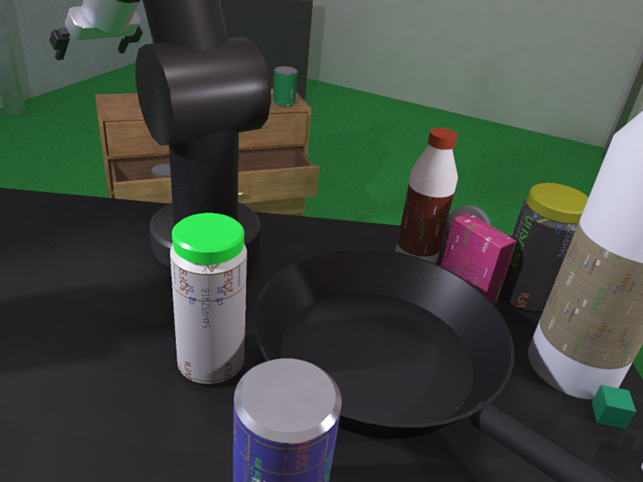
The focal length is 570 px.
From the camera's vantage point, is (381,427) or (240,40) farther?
(240,40)

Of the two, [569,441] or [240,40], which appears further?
[240,40]

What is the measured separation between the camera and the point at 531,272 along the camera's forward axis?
602 mm

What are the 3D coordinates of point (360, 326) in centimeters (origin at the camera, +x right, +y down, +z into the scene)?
(4.0, 8.7, 58.1)

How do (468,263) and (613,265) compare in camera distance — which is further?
(468,263)

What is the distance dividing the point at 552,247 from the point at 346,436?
28.7 centimetres

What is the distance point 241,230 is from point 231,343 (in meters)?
0.10

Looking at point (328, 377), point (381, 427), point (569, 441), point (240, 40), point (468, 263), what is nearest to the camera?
point (328, 377)

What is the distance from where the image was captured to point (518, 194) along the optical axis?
2813mm

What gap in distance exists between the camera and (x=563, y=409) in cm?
51.8

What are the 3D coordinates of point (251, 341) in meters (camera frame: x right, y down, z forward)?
(-0.068, 0.098, 0.554)

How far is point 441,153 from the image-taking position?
2.032 ft

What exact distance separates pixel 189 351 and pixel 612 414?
372mm

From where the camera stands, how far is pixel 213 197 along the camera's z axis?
60.9 centimetres

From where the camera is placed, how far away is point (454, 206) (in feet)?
8.69

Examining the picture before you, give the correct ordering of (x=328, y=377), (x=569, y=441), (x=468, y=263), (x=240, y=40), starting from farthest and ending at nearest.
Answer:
(x=468, y=263) > (x=240, y=40) > (x=569, y=441) > (x=328, y=377)

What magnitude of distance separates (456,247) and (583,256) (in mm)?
167

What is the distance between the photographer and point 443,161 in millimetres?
621

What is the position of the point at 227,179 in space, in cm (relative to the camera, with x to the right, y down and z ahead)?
(-10.1, -6.6, 60.8)

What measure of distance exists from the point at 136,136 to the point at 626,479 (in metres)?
1.53

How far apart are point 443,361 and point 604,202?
207mm

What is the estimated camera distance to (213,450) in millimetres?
449

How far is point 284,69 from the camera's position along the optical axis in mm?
1797
